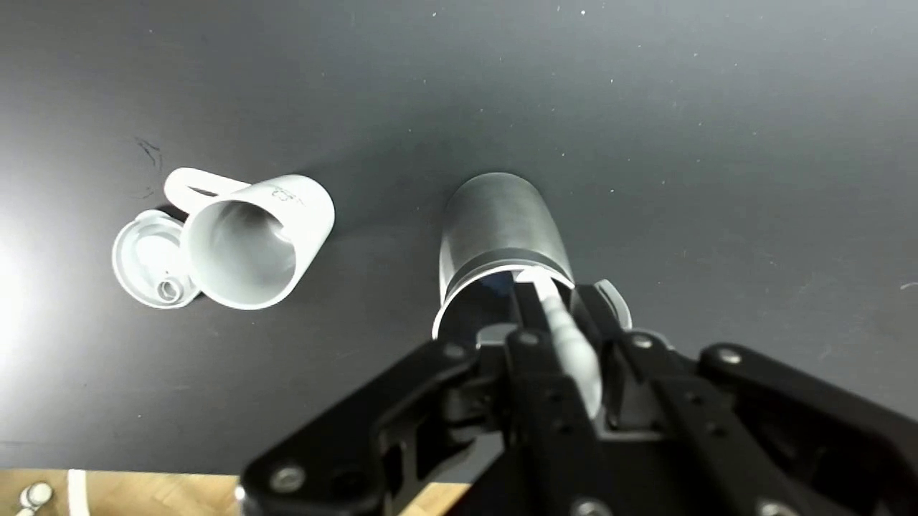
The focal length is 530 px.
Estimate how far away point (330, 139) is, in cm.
46.5
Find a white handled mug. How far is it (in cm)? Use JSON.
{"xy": [256, 231], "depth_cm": 44.0}
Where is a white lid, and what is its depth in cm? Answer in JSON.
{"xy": [148, 264], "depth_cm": 49.5}
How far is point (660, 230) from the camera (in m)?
0.49
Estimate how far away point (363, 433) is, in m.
0.09
